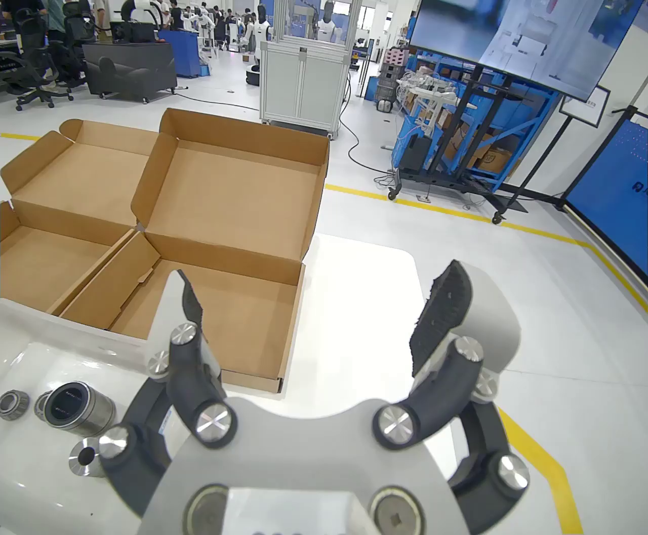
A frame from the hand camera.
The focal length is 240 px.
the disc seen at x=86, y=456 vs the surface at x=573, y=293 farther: the surface at x=573, y=293
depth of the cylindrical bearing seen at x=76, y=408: 26.8 cm
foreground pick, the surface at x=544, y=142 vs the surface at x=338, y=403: the surface at x=338, y=403
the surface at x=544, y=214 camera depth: 232.4 cm
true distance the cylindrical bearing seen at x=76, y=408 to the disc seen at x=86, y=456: 6.0 cm
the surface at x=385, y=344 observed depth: 43.5 cm
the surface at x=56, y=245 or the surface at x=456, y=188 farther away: the surface at x=456, y=188
